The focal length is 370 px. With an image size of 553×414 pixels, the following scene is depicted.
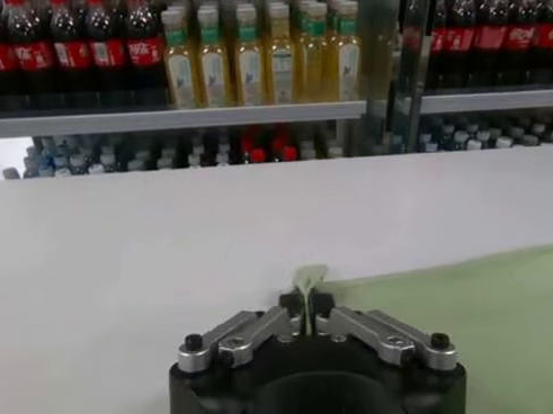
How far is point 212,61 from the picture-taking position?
69.6 cm

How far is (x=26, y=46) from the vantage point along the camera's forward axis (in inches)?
25.55

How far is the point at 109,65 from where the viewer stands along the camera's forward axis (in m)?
0.68

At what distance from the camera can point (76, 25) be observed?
65.2cm

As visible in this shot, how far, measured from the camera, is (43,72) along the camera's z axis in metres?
0.67
